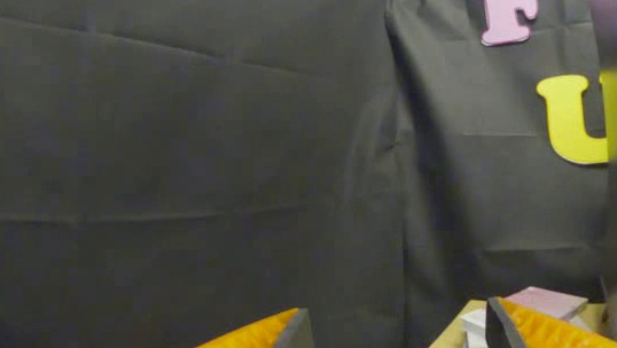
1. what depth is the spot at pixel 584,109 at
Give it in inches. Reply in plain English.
I'd say 36.8 in.
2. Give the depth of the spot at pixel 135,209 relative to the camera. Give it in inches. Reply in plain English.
About 27.8 in from the camera.
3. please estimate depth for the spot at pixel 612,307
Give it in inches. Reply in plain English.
18.7 in or so.
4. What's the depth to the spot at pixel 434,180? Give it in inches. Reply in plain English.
Somewhere near 48.3 in.
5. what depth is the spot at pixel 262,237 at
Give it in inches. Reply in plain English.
Close to 36.3 in.
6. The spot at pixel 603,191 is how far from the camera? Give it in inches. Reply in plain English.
34.2 in from the camera.
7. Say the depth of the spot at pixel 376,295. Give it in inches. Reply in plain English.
That's 46.1 in.
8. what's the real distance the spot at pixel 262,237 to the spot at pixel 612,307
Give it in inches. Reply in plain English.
~31.9 in
